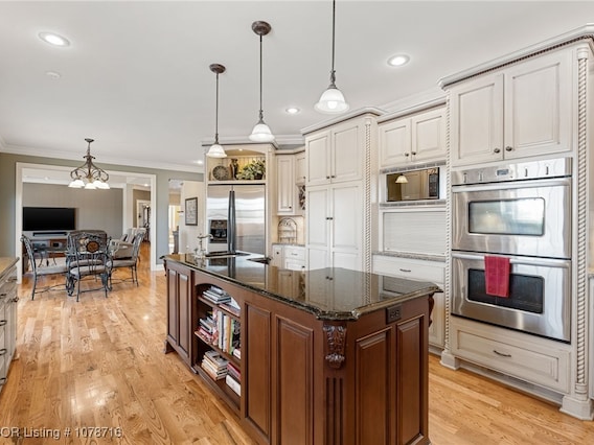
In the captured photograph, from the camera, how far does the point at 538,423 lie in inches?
78.9

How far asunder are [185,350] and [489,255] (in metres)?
2.55

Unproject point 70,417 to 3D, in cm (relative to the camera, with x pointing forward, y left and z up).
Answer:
(203, 146, -125)

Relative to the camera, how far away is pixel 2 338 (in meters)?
2.22

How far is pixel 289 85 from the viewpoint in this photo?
335cm

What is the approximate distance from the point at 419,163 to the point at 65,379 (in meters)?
3.68

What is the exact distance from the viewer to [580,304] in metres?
2.07

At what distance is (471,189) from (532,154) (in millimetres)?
458

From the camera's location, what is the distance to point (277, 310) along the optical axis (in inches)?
60.1

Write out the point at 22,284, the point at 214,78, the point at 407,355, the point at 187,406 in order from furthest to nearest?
the point at 22,284
the point at 214,78
the point at 187,406
the point at 407,355

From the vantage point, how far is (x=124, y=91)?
11.4 feet

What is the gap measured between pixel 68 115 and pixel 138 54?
2.29m

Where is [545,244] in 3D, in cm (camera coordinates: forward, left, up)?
(218, -169, -15)

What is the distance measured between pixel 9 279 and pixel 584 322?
424cm

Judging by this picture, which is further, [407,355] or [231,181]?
[231,181]

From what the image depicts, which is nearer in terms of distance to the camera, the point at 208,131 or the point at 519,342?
the point at 519,342

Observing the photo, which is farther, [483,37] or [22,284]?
[22,284]

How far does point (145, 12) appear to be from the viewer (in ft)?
7.13

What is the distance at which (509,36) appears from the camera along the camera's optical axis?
2.49 metres

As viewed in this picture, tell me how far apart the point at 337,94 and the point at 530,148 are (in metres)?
1.46

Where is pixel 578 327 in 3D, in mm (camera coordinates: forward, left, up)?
(2077, -1825, -681)

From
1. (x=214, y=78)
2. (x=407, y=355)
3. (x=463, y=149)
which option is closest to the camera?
(x=407, y=355)

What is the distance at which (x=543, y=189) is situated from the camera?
2187 mm
